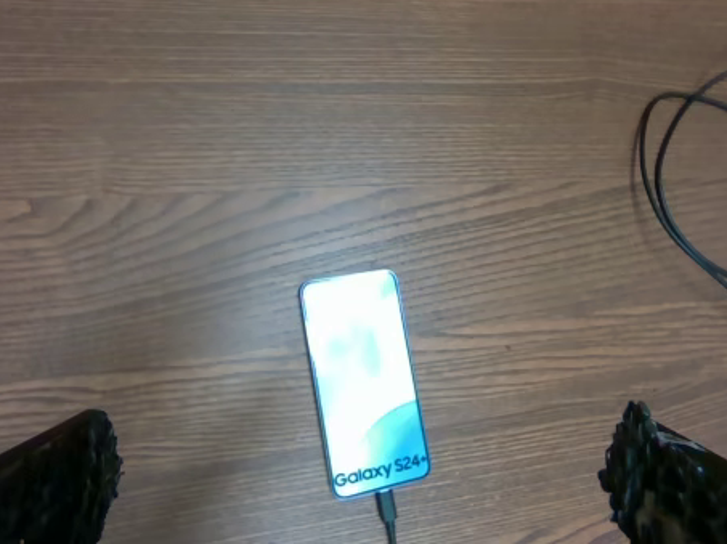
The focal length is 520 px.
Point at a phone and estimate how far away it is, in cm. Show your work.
Position in the image: (358, 345)
Opposite edges: (347, 274), (382, 489)
Size in the image = √((382 − 347)² + (489 − 274)²) = 218 px
Actual size ≈ 15.8 cm
Distance from the camera = focal length × actual size / size in the image = 520 × 15.8 / 218 = 37.7 cm
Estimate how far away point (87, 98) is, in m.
0.378
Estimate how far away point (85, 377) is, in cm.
34.7
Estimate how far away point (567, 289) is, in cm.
45.4
